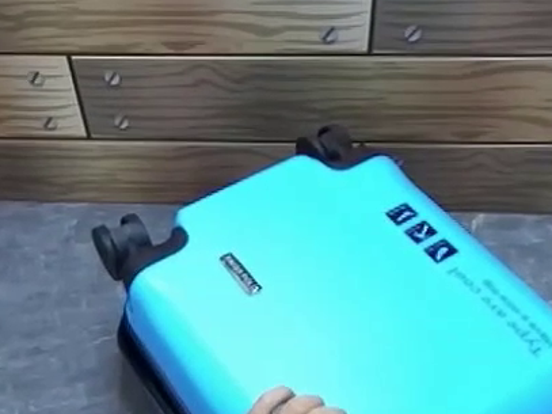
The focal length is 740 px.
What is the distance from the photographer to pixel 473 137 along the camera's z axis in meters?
0.95

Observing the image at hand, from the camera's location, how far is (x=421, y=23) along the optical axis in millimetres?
844

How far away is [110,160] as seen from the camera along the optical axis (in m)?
1.00

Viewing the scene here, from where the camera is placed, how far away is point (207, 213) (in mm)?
703

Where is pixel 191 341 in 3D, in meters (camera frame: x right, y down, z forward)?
(-0.072, 0.114, 0.617)

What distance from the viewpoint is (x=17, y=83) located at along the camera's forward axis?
2.997ft

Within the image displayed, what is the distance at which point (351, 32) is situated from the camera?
0.85m

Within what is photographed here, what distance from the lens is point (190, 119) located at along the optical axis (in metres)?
0.94

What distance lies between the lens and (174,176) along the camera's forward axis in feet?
3.33

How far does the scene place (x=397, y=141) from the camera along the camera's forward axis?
0.95 metres

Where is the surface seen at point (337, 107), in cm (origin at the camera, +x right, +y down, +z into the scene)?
(7.5, -12.0, 91.5)
